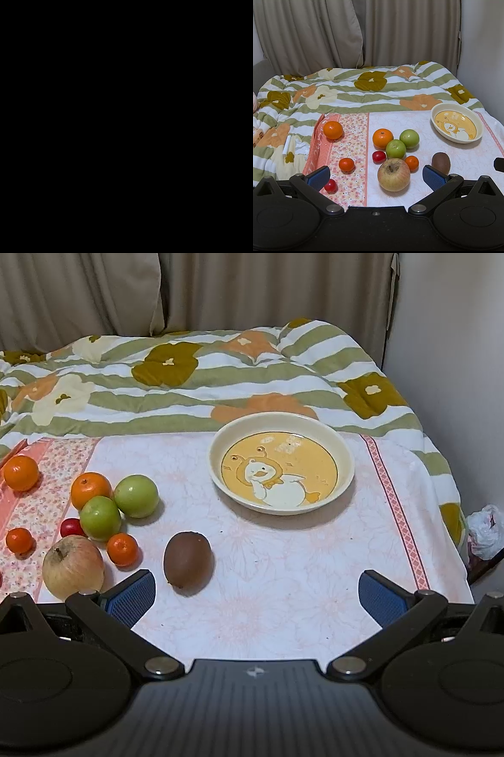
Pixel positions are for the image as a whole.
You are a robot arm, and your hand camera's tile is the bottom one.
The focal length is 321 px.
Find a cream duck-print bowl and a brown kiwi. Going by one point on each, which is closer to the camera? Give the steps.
Cream duck-print bowl: pixel (344, 473), depth ≈ 42.4 cm
Brown kiwi: pixel (188, 561), depth ≈ 32.1 cm
Compare the depths: 32.1 < 42.4
Closer: brown kiwi
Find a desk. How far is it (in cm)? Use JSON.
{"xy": [293, 576], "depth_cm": 34.4}
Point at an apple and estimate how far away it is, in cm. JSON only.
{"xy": [73, 566], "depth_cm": 27.7}
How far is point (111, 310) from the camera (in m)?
1.16
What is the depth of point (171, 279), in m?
1.09
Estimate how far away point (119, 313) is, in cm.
116.6
